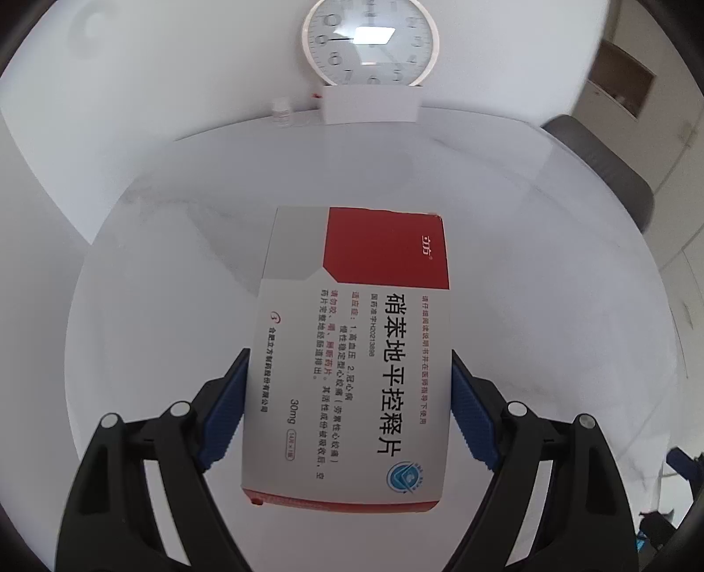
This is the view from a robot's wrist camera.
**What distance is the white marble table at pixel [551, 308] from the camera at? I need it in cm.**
28.5 centimeters

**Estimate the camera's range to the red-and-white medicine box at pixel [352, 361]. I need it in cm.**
9.5 centimeters

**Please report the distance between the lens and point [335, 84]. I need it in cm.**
38.2 centimeters

